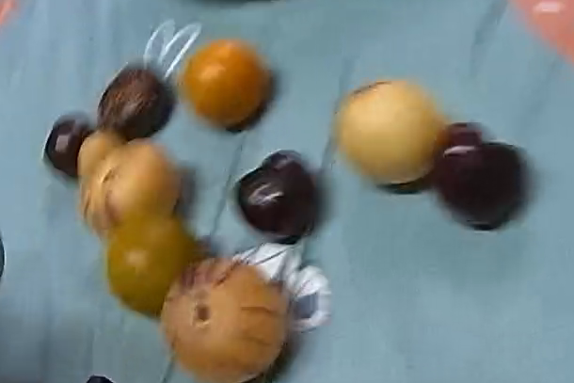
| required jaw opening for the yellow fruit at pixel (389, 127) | 3.6 centimeters. |
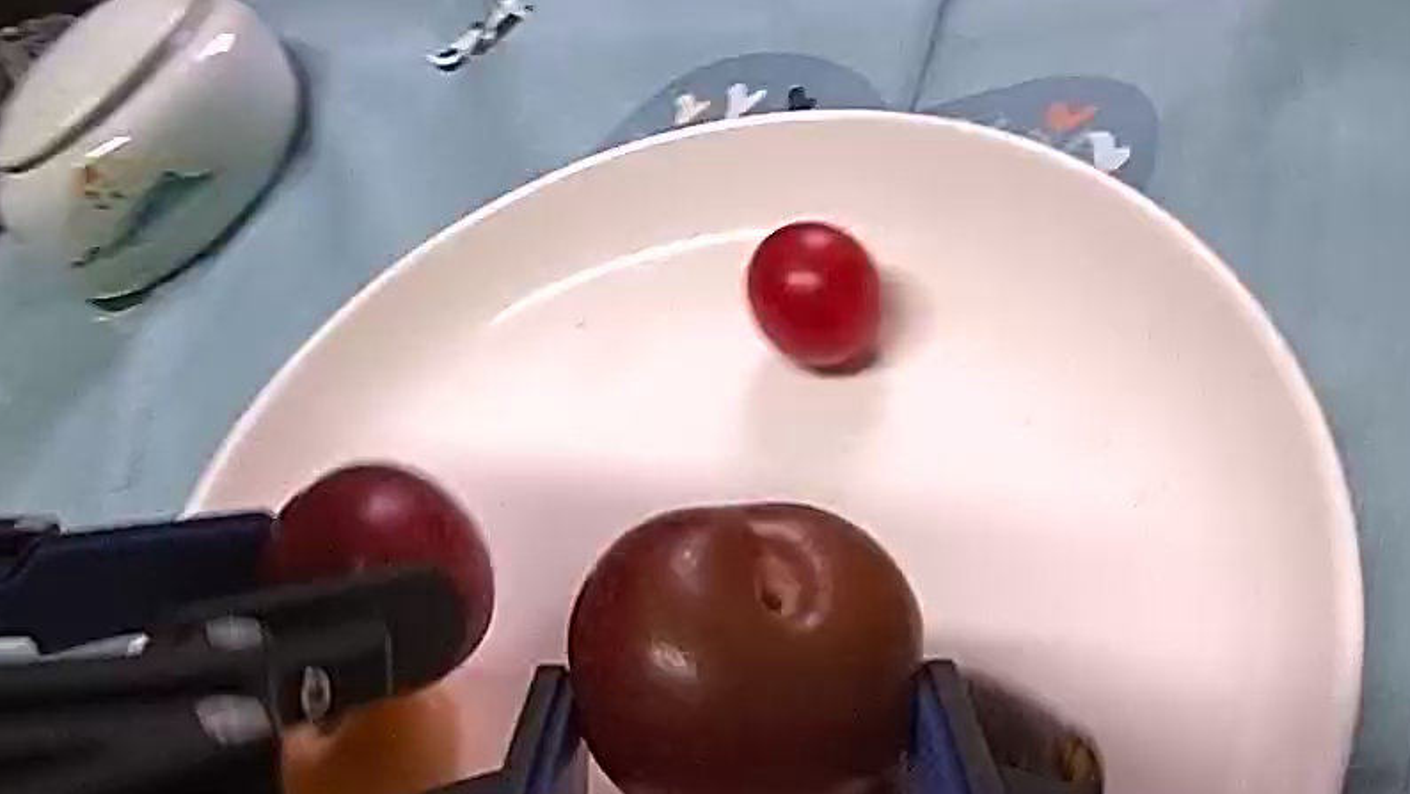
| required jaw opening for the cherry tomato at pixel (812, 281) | 2.9 centimeters. |
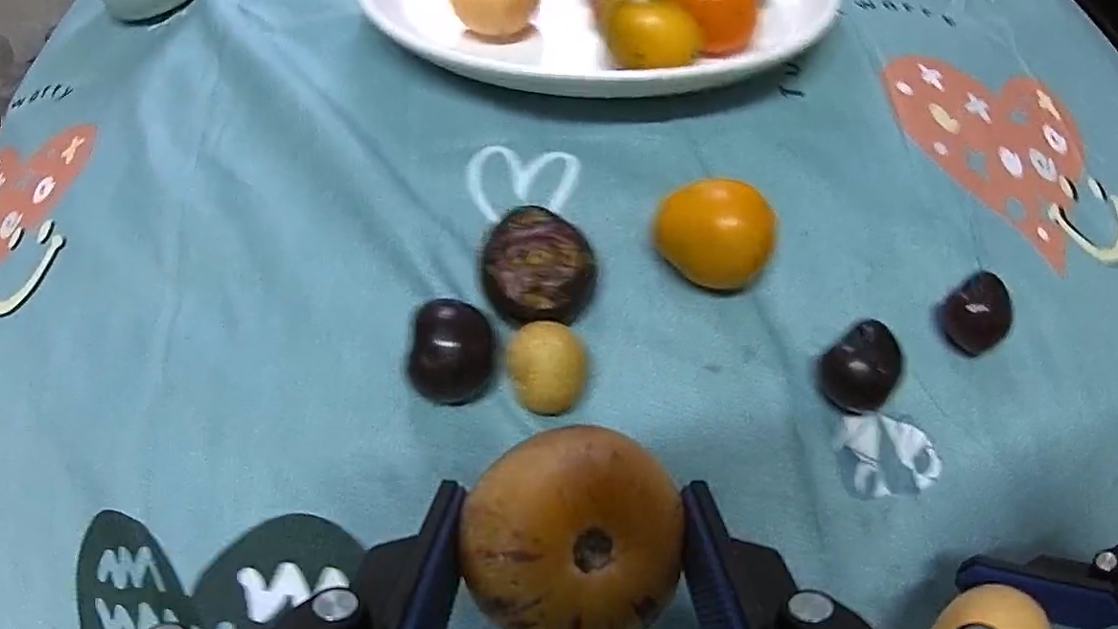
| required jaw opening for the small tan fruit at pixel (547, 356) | 2.4 centimeters. |
